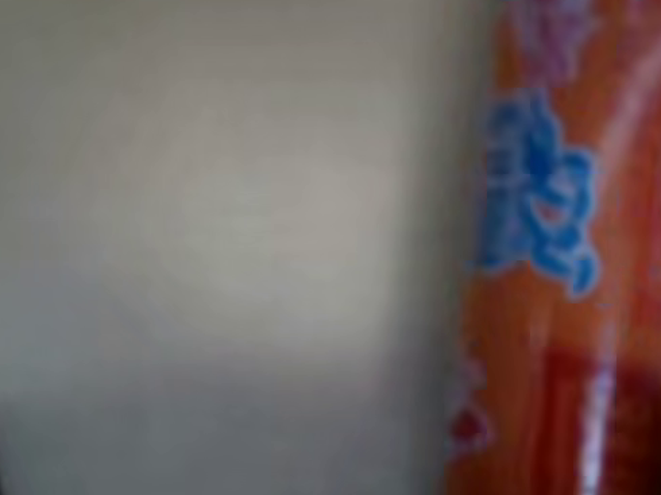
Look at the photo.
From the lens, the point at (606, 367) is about 0.098 m away.
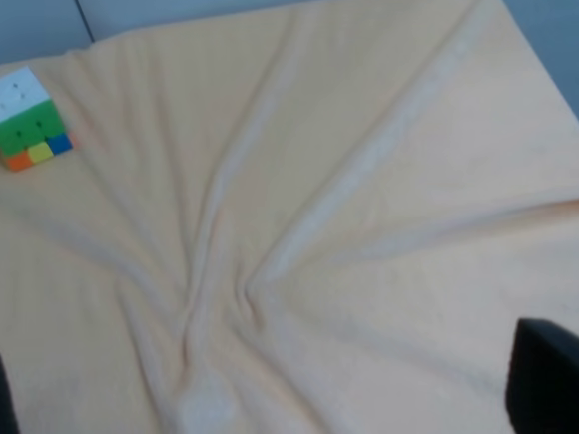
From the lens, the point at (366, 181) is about 0.494 m away.
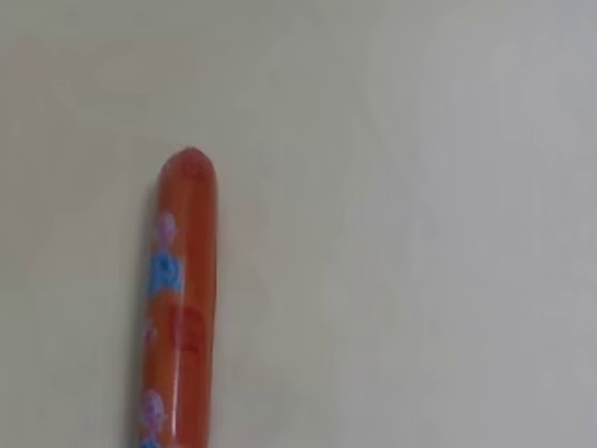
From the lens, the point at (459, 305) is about 0.462 m away.
